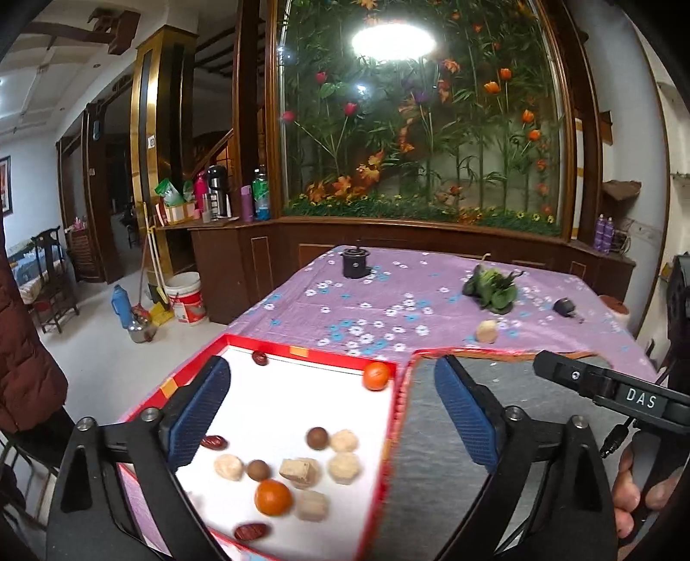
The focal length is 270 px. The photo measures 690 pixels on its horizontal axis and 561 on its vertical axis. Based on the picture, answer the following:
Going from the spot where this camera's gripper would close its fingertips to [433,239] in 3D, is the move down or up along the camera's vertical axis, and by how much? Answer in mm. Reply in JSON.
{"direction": "up", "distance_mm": 271}

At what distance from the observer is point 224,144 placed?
5.858ft

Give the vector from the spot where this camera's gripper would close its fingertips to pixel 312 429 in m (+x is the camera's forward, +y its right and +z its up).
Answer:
(0.096, -0.018, -0.105)

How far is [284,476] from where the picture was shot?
0.176 m

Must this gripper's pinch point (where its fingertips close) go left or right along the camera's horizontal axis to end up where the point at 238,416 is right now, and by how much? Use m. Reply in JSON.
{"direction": "left", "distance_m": 0.107}

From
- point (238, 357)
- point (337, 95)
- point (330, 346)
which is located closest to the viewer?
point (238, 357)

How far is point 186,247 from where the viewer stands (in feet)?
6.773

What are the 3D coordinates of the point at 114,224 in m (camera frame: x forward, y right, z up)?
(3.372, -3.726, 1.004)

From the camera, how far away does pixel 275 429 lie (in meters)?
0.252

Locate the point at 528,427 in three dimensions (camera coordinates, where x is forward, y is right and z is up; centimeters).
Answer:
(5.5, 6.0, -4.4)

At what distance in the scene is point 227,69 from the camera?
9.931ft

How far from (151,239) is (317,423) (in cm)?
216.5

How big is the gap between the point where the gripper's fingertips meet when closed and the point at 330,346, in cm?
28.0

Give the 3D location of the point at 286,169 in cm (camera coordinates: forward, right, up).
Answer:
(153.6, -27.6, 70.3)

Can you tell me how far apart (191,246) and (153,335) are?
856mm

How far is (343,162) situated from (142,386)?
179.4 centimetres

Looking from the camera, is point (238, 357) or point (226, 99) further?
point (226, 99)

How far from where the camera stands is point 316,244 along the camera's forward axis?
1.583 metres

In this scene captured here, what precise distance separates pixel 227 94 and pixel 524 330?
4983mm

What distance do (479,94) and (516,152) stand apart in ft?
1.290

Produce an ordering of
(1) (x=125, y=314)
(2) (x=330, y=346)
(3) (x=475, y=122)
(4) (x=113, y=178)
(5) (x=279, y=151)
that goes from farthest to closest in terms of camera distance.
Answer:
(4) (x=113, y=178) > (1) (x=125, y=314) > (5) (x=279, y=151) > (3) (x=475, y=122) > (2) (x=330, y=346)

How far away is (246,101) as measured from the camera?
140.8cm

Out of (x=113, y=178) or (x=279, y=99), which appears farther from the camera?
(x=113, y=178)

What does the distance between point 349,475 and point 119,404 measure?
160.3 centimetres

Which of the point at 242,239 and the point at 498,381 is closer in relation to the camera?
the point at 498,381

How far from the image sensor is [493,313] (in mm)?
463

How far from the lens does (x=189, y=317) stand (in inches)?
71.95
